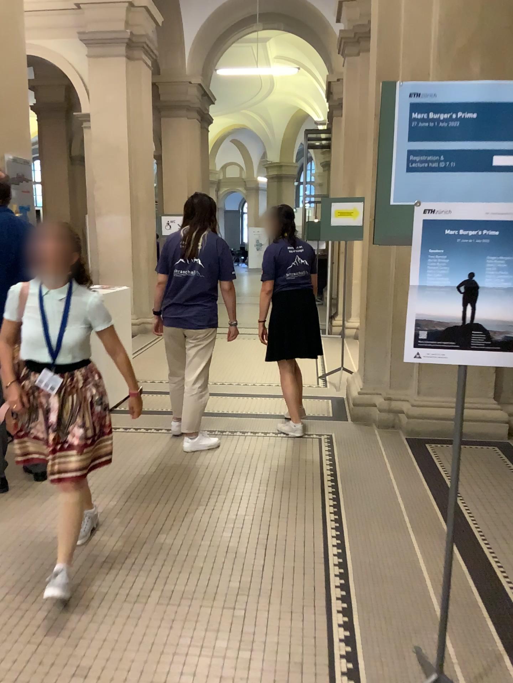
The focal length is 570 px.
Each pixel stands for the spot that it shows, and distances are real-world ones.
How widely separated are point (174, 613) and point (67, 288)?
4.46ft

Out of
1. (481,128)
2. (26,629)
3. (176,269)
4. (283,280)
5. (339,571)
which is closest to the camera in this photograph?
(481,128)

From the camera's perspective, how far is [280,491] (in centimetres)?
324

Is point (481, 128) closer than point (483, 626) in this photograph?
Yes

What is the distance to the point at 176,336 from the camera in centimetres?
367

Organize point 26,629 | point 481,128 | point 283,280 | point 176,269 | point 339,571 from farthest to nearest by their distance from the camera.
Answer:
point 283,280 → point 176,269 → point 339,571 → point 26,629 → point 481,128

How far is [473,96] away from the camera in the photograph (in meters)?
1.41

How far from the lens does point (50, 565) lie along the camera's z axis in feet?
8.16

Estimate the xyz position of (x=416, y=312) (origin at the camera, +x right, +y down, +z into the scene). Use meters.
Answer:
(0.42, -0.06, 1.49)

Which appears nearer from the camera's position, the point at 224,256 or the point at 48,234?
the point at 48,234

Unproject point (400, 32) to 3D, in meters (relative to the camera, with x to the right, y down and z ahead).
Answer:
(1.05, -2.18, 4.11)

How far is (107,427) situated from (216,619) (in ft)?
2.96

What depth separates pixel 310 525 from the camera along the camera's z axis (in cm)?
285

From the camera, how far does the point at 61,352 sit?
2.33 m

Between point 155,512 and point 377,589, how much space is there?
1.21 m

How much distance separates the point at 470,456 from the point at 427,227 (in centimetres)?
268

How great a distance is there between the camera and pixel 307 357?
13.5 ft

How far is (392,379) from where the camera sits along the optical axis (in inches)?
175

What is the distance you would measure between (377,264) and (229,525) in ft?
8.04

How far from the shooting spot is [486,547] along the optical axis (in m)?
2.69

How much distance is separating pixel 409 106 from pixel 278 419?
3299 millimetres

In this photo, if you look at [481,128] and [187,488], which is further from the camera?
[187,488]

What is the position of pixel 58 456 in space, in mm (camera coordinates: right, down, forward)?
(-826, 514, 2393)
